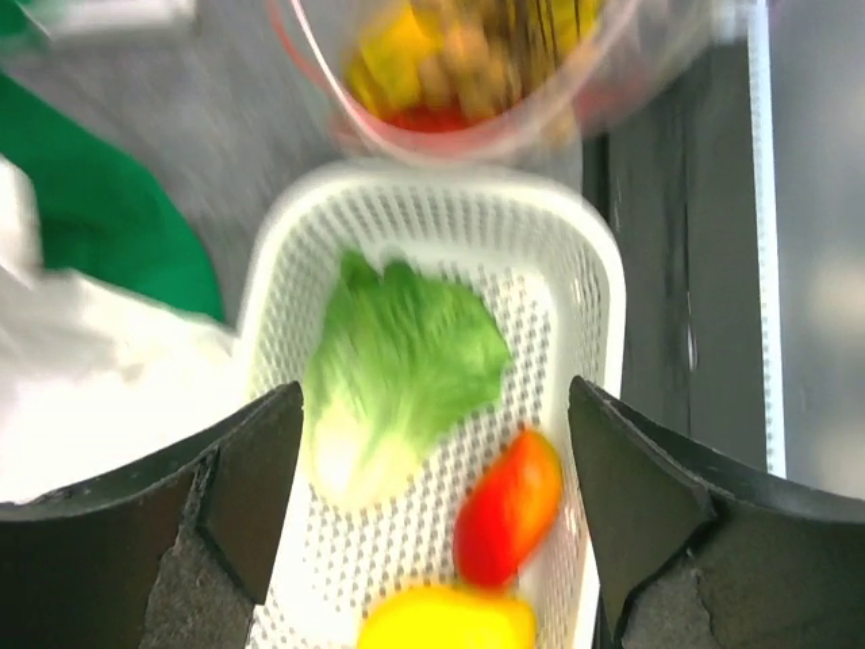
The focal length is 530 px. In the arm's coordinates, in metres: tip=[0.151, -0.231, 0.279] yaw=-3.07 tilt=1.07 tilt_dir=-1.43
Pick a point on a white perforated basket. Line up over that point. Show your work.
White perforated basket: pixel (508, 233)
Where the gripper would land: (482, 411)
Offset right in the picture ≈ 0.021 m
Offset up in the picture ≈ 0.128 m
Picture right, in the arm's axes = (cos(yaw), sin(yaw)) = (cos(-3.07), sin(-3.07)) = (-0.997, -0.072)
Picture up, in the arm's axes = (-sin(yaw), cos(yaw)) = (0.072, -0.997)
Move = offset right · picture right + offset up · picture up = 0.021 · (-0.997, -0.072) + 0.128 · (0.072, -0.997) = (-0.012, -0.129) m
Goal = tip + move = (0.151, -0.231) + (-0.012, -0.129) = (0.139, -0.360) m
Distance to move = √((-0.012)² + (-0.129)²) = 0.130 m
Lined up already (within 0.02 m)? 0.130 ≥ 0.02, so no
